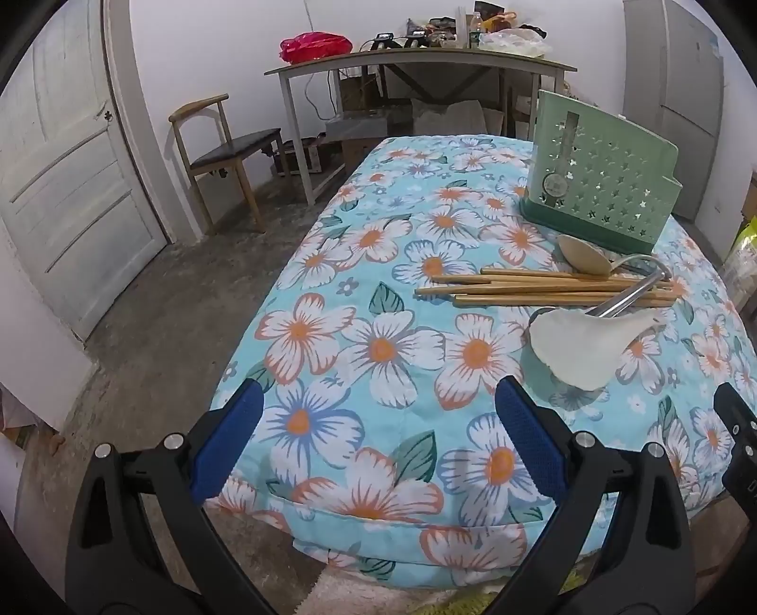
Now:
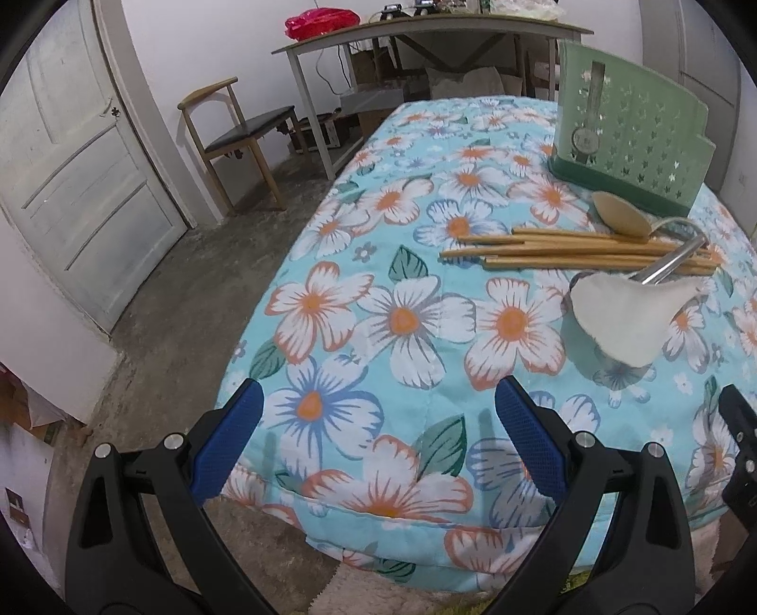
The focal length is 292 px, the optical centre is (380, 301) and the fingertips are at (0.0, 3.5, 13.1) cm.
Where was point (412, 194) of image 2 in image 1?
[392, 234]
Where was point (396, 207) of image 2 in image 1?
[377, 245]
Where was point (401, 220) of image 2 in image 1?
[381, 258]
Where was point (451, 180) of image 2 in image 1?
[428, 222]
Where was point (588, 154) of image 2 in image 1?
[557, 197]
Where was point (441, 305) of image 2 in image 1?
[415, 337]
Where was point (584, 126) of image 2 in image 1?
[554, 172]
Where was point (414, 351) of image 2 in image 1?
[391, 376]
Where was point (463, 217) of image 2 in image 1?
[437, 257]
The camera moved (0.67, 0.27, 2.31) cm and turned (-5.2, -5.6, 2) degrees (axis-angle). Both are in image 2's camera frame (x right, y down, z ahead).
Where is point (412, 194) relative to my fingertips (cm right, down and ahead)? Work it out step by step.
Match in image 1: (392, 234)
Lens distortion: too large to triangulate
Estimated depth ≈ 22.3 cm
Right of the camera ≈ 2.6 cm
Down from the camera ≈ -8.6 cm
Offset = (right, down, depth) - fingertips = (2.6, -8.6, 22.3) - (0.0, 3.5, 13.1) = (2.6, -12.1, 9.2) cm
Is that point where the fingertips would close? no
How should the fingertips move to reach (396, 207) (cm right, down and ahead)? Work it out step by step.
Match in image 1: (377, 245)
Lens distortion: small
Without the rotation = (377, 245) rotated by (5.2, 5.6, -2) degrees = (403, 216)
Parallax in y = 216 - 207 = 9 px, too small to triangulate
Estimated depth ≈ 22.0 cm
Right of the camera ≈ 1.2 cm
Down from the camera ≈ -7.3 cm
Offset = (right, down, depth) - fingertips = (1.2, -7.3, 22.0) - (0.0, 3.5, 13.1) = (1.2, -10.8, 8.9) cm
Is that point where the fingertips would close? no
